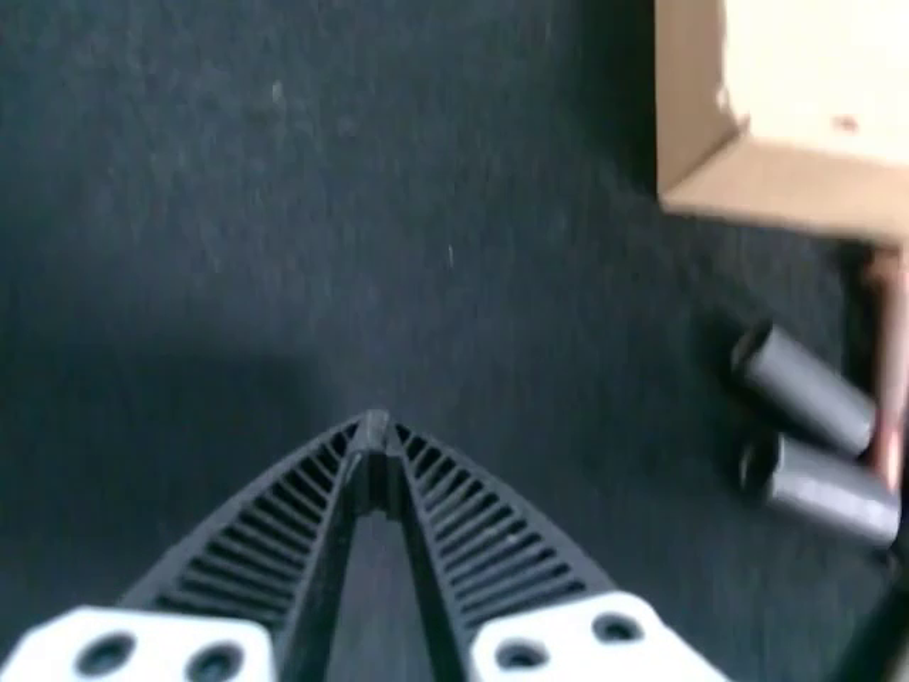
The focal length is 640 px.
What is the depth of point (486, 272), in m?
0.175
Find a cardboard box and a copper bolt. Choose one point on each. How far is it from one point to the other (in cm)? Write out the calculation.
Cardboard box: at (749, 149), depth: about 14.8 cm
Copper bolt: at (888, 270), depth: about 17.8 cm
Difference in the image plane: about 5.8 cm
Depth difference = 17.8 - 14.8 = 3.0 cm
Total distance = sqrt(difference in the image plane^2 + depth difference^2) = sqrt(5.8^2 + 3.0^2) = 6.5 cm
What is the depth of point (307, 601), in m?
0.086
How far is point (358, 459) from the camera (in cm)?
11.6
